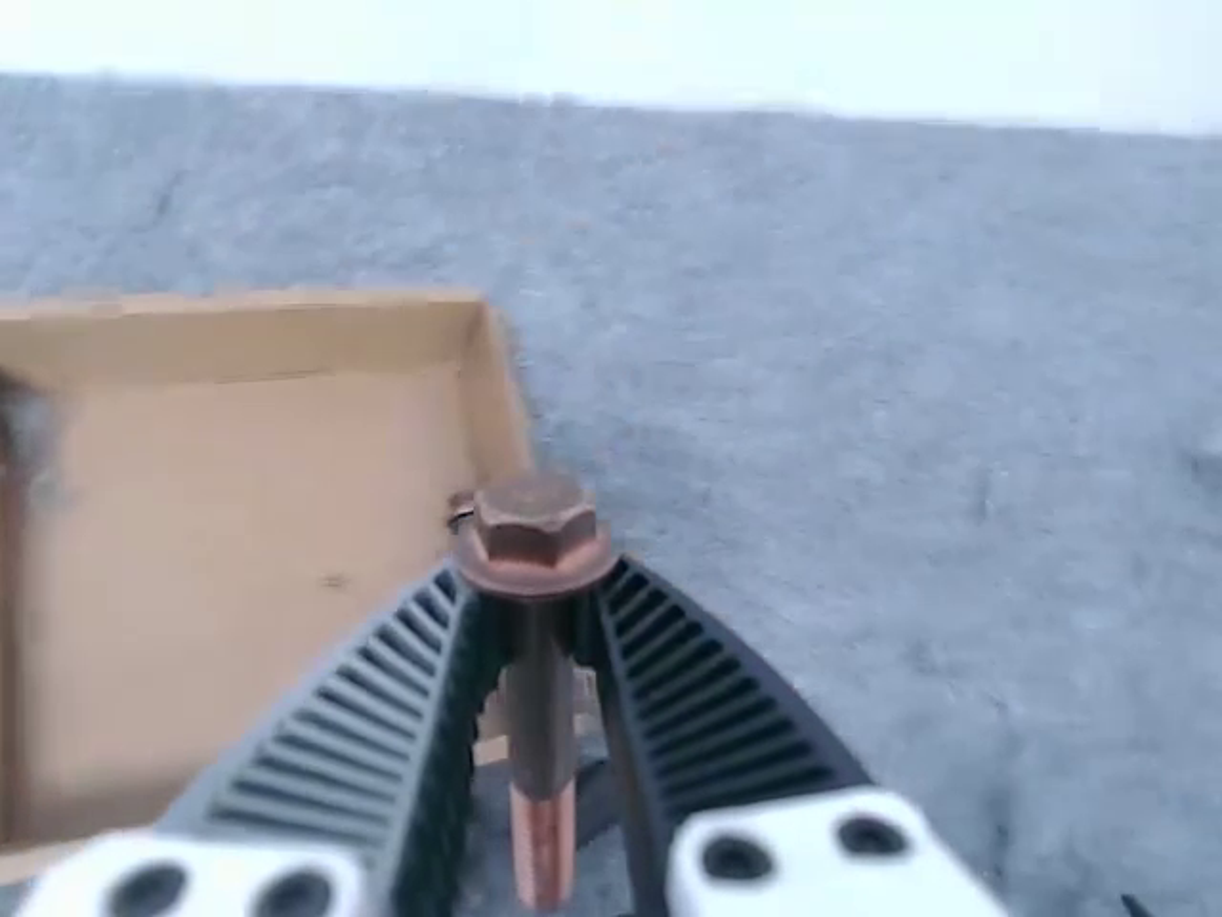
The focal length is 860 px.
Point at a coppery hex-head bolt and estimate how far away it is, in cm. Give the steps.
Location: (531, 543)
Edges: (457, 564), (596, 518)
Apparent size = √((596 - 457)² + (564 - 518)²) = 146 px
True size ≈ 1.9 cm
Depth = focal length · true size / apparent size = 860 · 1.9 / 146 = 11.2 cm
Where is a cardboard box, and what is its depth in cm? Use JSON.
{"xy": [235, 469], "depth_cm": 26.7}
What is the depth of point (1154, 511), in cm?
37.1
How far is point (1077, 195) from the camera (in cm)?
45.3
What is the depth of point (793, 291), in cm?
36.9
